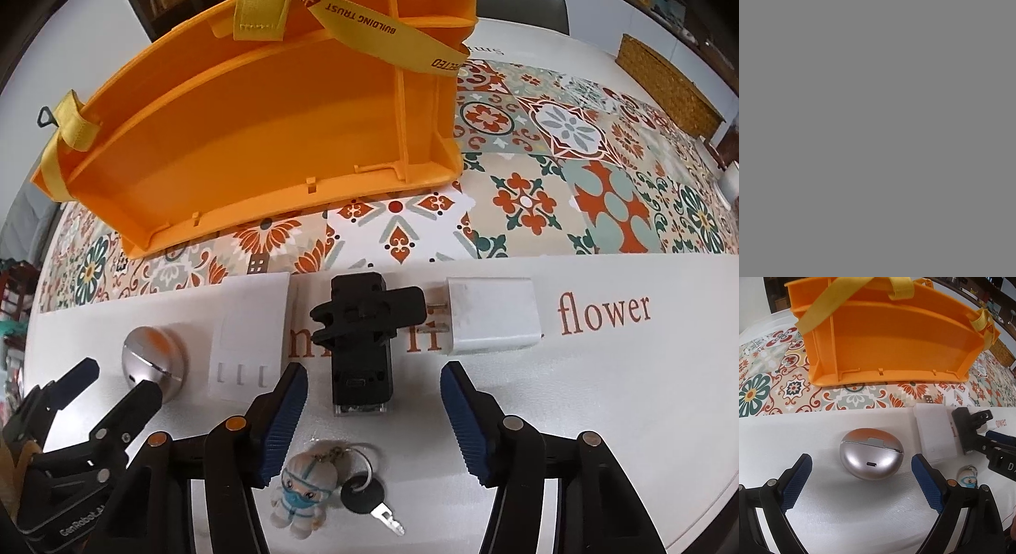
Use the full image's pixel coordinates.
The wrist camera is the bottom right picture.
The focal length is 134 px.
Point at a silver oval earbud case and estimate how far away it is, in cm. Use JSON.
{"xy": [872, 456], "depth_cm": 11.6}
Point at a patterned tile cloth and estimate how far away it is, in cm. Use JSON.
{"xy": [754, 384], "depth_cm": 18.3}
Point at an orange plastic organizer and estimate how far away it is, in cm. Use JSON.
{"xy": [885, 340], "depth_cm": 13.4}
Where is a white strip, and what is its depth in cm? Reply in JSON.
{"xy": [775, 445], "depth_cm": 14.0}
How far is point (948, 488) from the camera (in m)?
0.062
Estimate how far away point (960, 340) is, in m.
0.126
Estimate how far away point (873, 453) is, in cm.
11.7
